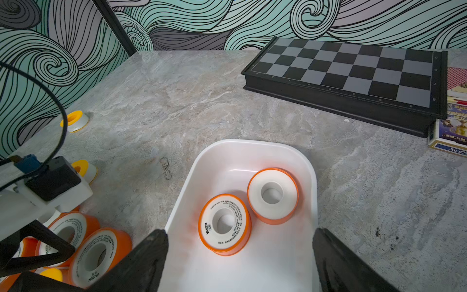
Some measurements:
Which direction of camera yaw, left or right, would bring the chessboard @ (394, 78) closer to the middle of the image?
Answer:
Right.
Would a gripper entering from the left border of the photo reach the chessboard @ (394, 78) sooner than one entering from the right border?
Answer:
No.
